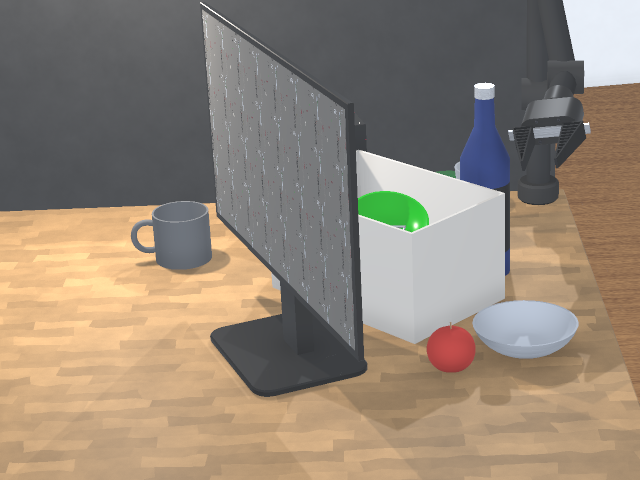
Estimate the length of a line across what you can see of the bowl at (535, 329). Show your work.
Actual size ≈ 14.2 cm
Endpoints: (474, 329), (576, 329)
Size in the image = 576 − 474 = 102 px
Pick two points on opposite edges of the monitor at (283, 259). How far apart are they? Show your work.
Actual size ≈ 46.1 cm
Endpoints: (272, 48), (291, 391)
Size in the image = √((291 − 272)² + (391 − 48)²) = 344 px
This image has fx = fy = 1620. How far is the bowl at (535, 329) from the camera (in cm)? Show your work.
Distance from the camera = focal length × actual size ÷ size in the image = 1620 × 14.2 ÷ 102 = 225.5 cm
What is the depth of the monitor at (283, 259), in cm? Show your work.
Distance from the camera = focal length × actual size ÷ size in the image = 1620 × 46.1 ÷ 344 = 217.1 cm
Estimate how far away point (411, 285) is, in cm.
227.4
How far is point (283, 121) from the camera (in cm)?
210.8
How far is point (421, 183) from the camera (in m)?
2.48
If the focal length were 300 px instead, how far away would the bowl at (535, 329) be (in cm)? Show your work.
Distance from the camera = focal length × actual size ÷ size in the image = 300 × 14.2 ÷ 102 = 41.8 cm
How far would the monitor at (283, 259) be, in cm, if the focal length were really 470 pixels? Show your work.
Distance from the camera = focal length × actual size ÷ size in the image = 470 × 46.1 ÷ 344 = 63.0 cm
